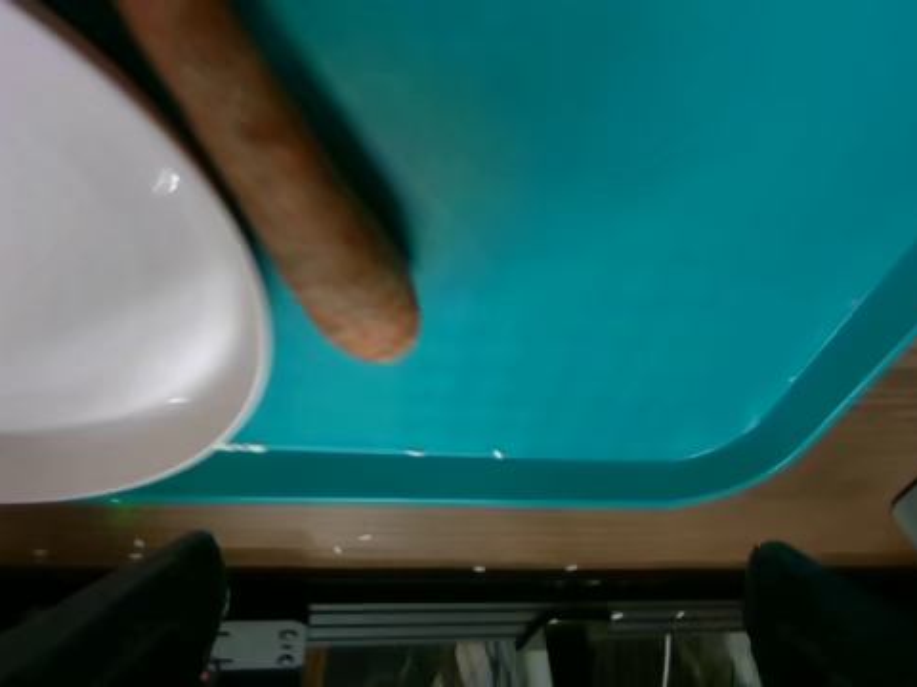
tool tip to the plate at (71, 336), distance please
Answer in a sentence.
The gap from the gripper tips to the plate at (71, 336) is around 15.2 cm.
